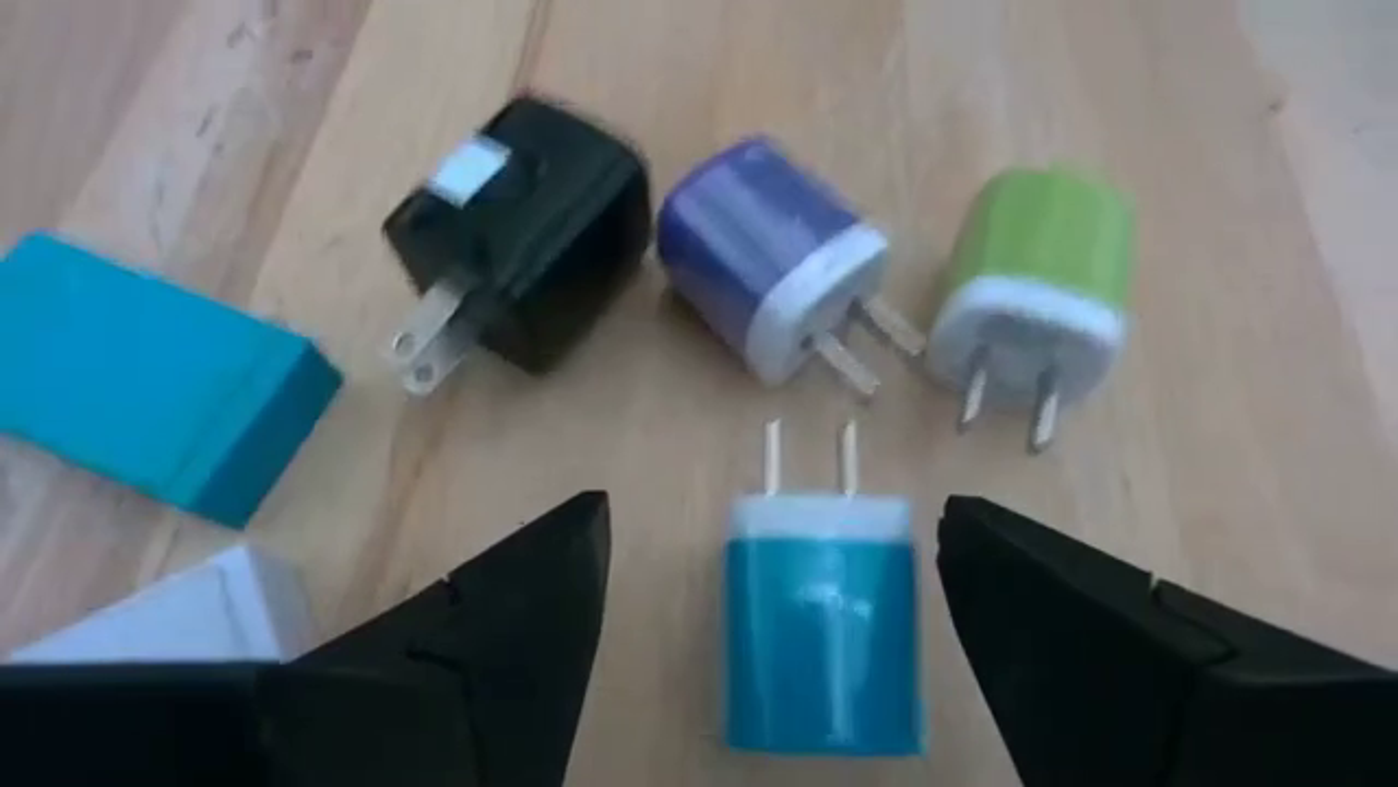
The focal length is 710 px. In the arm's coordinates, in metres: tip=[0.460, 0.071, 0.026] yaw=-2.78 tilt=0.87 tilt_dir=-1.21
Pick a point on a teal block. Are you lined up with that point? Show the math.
Teal block: at (143, 374)
Going straight down, the gripper lands at: (771, 515)
Gap right in the image ≈ -0.106 m
Gap up in the image ≈ 0.023 m
Image right, in the arm's axes = (cos(yaw), sin(yaw)) = (cos(-2.78), sin(-2.78)) = (-0.935, -0.354)
Image up, in the arm's axes = (-sin(yaw), cos(yaw)) = (0.354, -0.935)
Move = gap right × image right + gap up × image up = -0.106 × (-0.935, -0.354) + 0.023 × (0.354, -0.935) = (0.107, 0.016) m
Target = tip + move = (0.460, 0.071) + (0.107, 0.016) = (0.567, 0.087) m
Length of the move = √(0.107² + 0.016²) = 0.108 m
Lined up (within 0.02 m)? 0.108 ≥ 0.02, so no
